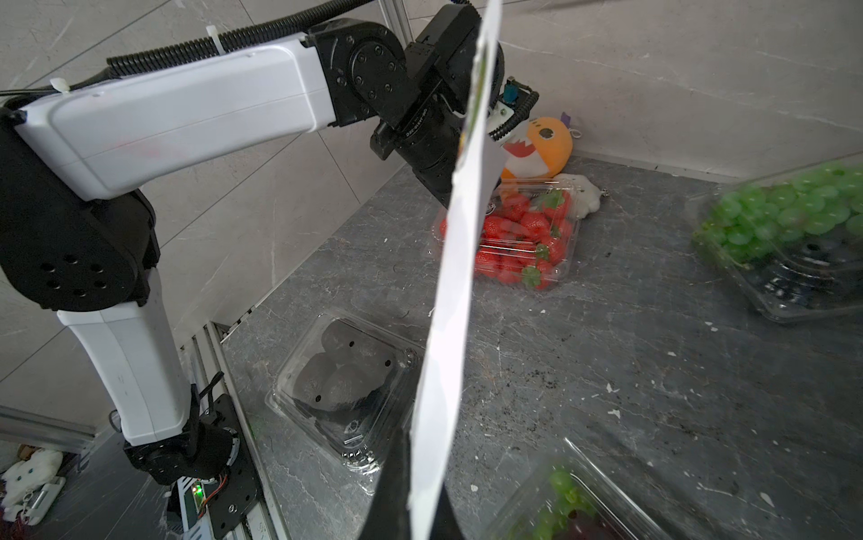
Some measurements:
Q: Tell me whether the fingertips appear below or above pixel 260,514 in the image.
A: above
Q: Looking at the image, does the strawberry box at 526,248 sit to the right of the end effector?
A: yes
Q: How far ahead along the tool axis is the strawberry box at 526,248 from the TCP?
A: about 33.4 centimetres
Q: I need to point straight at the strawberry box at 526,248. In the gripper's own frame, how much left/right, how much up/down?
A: right by 15.3 centimetres / down by 7.6 centimetres
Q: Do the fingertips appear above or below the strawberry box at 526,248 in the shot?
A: below
